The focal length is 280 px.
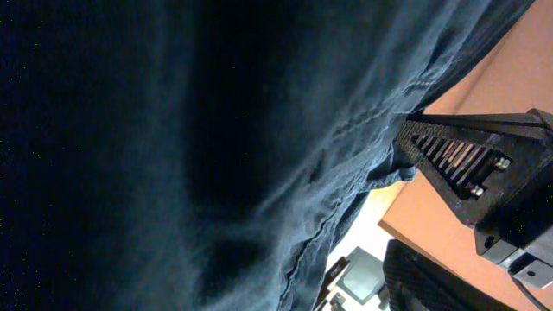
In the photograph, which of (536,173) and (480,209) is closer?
(536,173)

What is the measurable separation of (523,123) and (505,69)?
2.153 ft

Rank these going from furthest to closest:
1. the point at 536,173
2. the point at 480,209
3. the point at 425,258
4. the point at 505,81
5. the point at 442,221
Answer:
the point at 442,221, the point at 505,81, the point at 480,209, the point at 536,173, the point at 425,258

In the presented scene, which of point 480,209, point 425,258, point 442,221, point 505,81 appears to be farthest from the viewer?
point 442,221

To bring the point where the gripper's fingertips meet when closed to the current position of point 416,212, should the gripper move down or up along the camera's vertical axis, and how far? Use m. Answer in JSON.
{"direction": "down", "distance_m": 0.127}

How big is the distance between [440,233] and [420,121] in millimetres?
717

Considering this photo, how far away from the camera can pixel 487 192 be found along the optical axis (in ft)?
0.535

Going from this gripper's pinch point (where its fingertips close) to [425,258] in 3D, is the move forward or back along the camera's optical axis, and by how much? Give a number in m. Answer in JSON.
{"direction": "back", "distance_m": 0.019}

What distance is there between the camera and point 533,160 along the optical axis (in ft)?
0.474

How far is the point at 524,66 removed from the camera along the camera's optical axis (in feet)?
2.069

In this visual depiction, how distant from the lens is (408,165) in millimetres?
207

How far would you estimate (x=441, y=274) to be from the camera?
6.8cm

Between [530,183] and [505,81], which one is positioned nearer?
[530,183]

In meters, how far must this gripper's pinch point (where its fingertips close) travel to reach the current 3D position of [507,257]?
0.137

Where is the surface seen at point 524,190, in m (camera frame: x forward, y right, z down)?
(0.150, 0.133, 0.019)

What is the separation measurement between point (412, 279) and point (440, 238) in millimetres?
816

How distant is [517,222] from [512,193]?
0.016m

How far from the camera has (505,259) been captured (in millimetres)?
150

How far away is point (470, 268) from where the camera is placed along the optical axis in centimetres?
72.3

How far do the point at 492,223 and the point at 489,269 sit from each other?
2.358ft

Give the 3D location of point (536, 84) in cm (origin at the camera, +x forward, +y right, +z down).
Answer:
(62.5, 58.2, -16.2)

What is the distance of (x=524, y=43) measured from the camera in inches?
24.57

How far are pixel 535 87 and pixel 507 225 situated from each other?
2.234ft

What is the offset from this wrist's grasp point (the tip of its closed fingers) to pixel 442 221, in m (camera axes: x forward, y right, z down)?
(0.657, 0.447, 0.143)

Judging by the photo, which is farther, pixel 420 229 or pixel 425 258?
pixel 420 229

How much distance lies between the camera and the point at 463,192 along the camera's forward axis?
0.570 feet

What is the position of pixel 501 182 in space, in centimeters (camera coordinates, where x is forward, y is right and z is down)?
(15.8, 12.7, 1.5)
